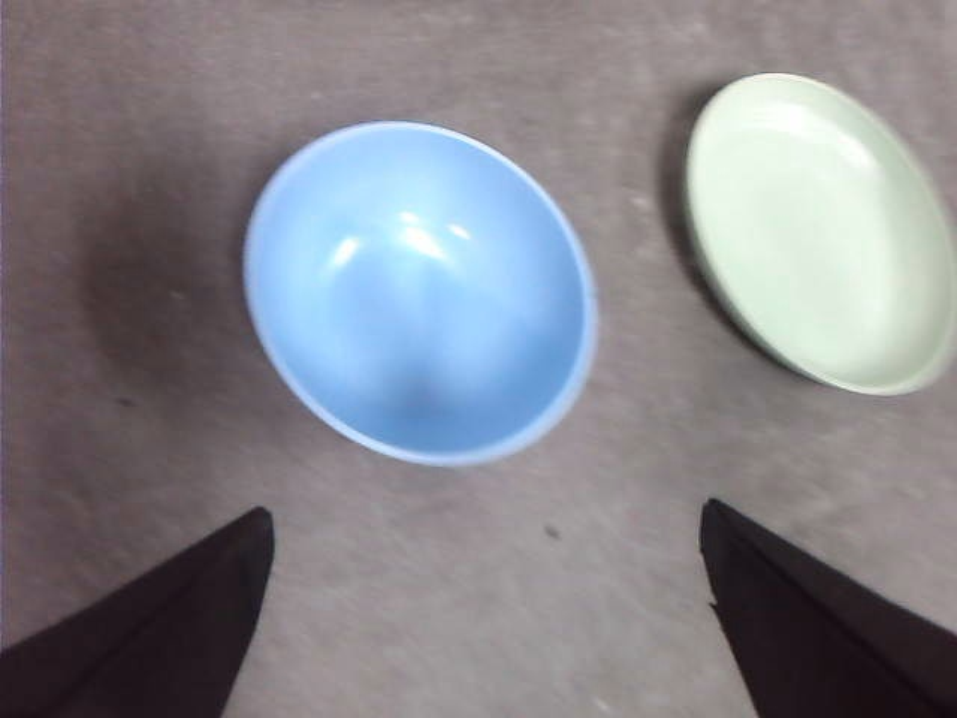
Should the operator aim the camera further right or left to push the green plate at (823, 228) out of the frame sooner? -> left
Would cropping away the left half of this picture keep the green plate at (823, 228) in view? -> yes
